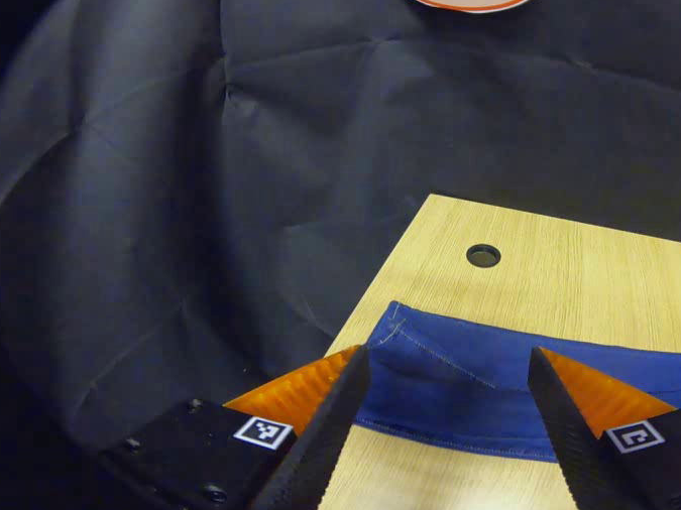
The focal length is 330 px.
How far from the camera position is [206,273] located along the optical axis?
63.9cm

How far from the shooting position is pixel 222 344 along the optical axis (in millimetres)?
715

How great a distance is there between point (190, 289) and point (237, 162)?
299mm

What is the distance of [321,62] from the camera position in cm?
39.7

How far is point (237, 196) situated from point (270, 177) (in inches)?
3.08

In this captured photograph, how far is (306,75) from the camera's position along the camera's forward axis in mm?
420

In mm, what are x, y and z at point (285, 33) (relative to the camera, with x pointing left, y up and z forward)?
(119, 355, 373)

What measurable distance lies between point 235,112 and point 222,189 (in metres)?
0.16

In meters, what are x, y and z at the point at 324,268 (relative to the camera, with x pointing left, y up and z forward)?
(0.036, -0.033, 0.693)

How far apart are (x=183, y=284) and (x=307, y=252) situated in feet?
0.91

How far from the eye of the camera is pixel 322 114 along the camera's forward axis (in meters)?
0.46

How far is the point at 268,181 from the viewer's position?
57.5 cm

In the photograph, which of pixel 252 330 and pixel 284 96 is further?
pixel 252 330

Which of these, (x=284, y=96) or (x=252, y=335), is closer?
(x=284, y=96)

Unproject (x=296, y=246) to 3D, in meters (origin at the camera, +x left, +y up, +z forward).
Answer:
(0.092, 0.018, 0.661)

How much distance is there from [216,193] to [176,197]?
0.08 metres

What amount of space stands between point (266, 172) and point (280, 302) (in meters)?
0.32

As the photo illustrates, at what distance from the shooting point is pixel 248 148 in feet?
1.75

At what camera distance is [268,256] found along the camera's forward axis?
66.2 centimetres

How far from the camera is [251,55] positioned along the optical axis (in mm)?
417
